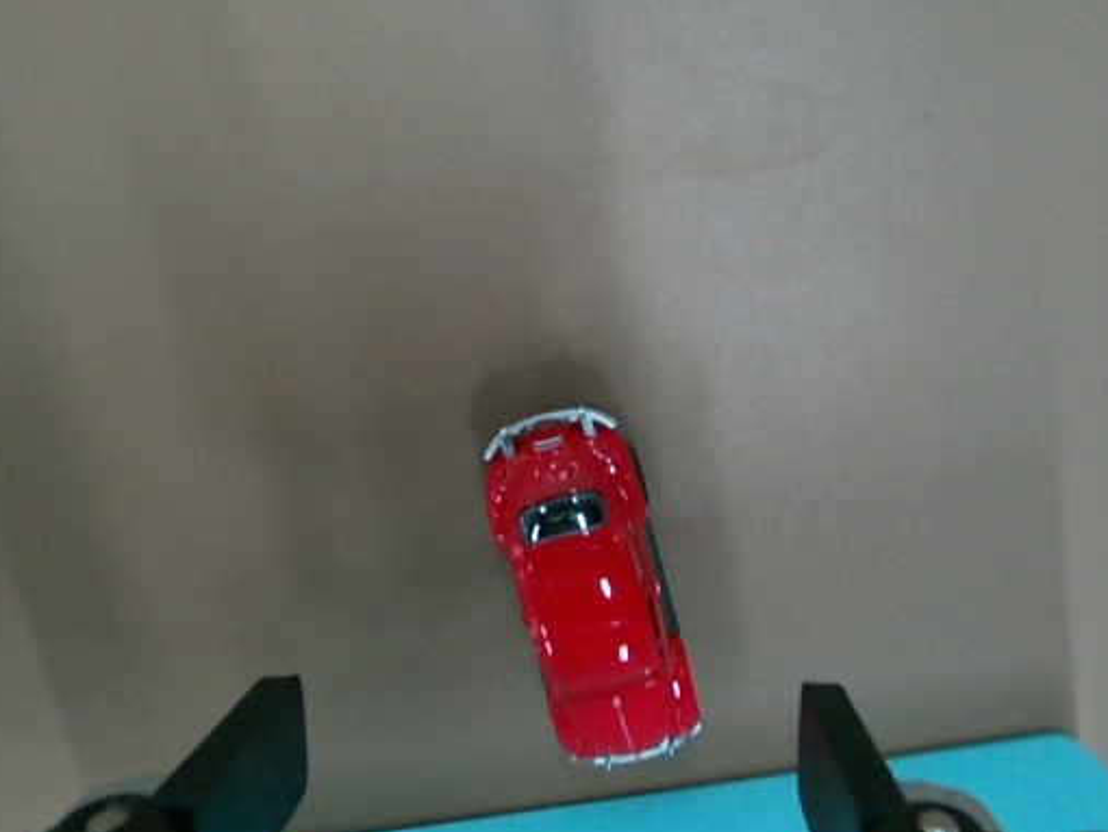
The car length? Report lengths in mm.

Looks like 110 millimetres.

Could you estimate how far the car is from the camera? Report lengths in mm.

Estimated at 237 millimetres.

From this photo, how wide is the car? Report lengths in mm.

Approximately 42 millimetres.

